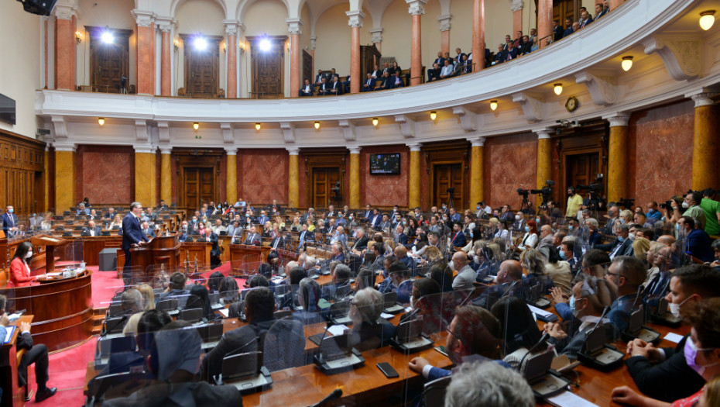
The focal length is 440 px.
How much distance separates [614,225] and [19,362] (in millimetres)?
8090

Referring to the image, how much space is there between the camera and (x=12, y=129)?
1352 centimetres

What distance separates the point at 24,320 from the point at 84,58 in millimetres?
16232

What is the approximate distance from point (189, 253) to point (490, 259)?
775cm

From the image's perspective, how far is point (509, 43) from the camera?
12.2 meters

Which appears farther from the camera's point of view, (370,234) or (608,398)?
(370,234)

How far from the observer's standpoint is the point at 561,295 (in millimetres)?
4059

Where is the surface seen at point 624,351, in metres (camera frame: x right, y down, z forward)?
(1.82, 1.02, 3.01)

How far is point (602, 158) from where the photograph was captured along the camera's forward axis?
10.1 meters

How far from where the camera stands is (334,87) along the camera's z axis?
1647 cm

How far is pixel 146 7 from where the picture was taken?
54.4ft

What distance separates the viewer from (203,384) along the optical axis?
2205 millimetres

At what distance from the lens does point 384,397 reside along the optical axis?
8.90 feet

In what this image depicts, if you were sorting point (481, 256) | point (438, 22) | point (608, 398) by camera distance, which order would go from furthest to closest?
1. point (438, 22)
2. point (481, 256)
3. point (608, 398)

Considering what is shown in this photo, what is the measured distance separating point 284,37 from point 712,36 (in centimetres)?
1503

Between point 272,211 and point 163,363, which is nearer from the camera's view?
point 163,363

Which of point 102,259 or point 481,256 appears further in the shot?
point 102,259

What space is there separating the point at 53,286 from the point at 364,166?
1253cm

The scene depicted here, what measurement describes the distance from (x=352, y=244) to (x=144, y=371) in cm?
759

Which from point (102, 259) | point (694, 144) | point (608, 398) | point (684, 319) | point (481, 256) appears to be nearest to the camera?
point (684, 319)

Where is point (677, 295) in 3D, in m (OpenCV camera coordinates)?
(1.87, 0.54, 2.58)

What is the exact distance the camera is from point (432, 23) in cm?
1742

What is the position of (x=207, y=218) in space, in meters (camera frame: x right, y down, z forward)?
(-4.88, 0.47, 13.99)
